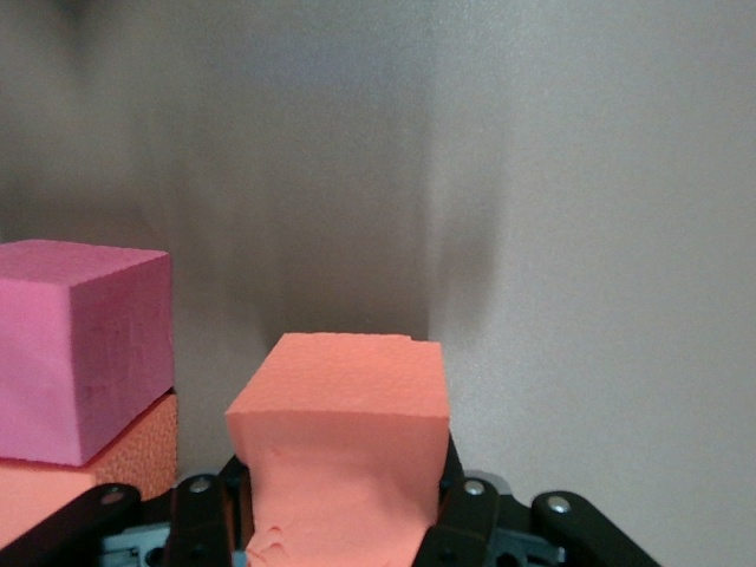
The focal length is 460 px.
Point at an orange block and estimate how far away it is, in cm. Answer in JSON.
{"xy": [339, 419], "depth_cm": 11.1}
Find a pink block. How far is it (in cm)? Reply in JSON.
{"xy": [85, 310], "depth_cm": 13.8}
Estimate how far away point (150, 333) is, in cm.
17.7
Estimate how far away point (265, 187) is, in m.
0.18
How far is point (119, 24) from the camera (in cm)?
17.0
